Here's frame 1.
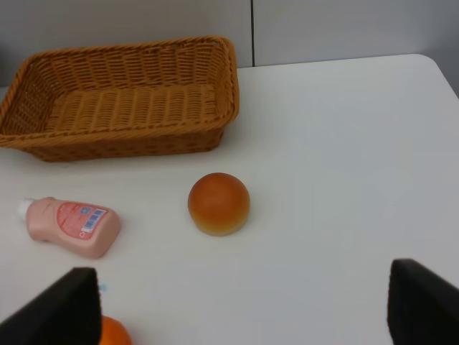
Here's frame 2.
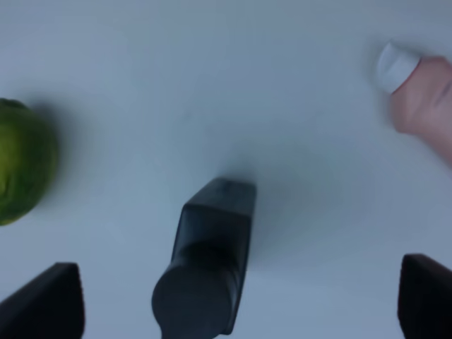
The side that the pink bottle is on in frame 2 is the right.
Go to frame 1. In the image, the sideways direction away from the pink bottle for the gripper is right.
